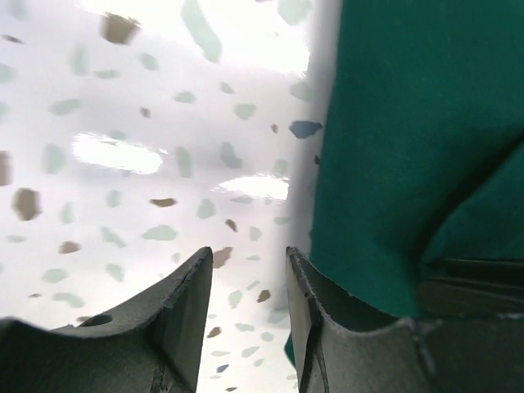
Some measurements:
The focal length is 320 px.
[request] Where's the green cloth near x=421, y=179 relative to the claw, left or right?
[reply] Right
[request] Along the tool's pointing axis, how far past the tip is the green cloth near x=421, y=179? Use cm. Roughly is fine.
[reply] 4cm
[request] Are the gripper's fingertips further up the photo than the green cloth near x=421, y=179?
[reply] No
